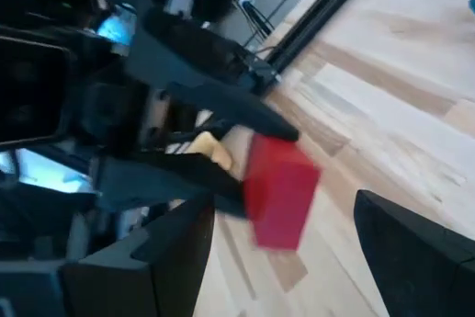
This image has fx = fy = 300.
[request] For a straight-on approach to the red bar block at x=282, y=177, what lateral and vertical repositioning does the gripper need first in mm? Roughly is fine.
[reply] left 3 millimeters / up 16 millimeters
